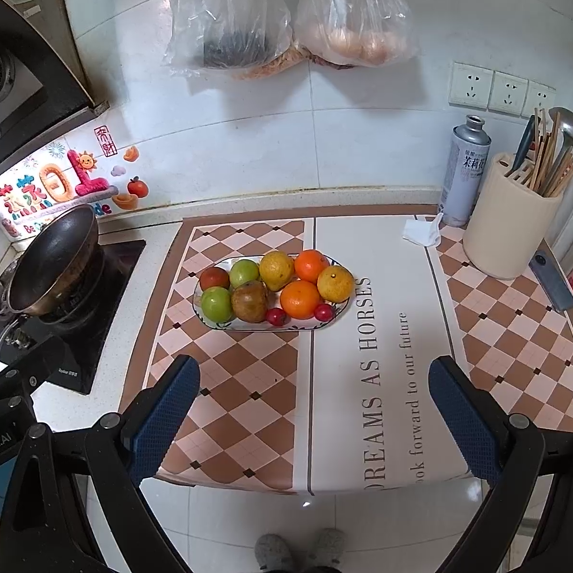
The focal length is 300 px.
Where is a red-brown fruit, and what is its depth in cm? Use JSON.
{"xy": [215, 278], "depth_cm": 48.3}
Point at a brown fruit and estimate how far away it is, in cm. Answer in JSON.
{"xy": [250, 302], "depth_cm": 44.1}
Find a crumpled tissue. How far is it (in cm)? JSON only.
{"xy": [423, 232], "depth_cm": 57.4}
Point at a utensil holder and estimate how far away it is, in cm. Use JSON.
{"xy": [512, 217], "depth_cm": 40.0}
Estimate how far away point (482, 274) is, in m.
0.51
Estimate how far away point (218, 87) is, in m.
0.44
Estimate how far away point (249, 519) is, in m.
0.82
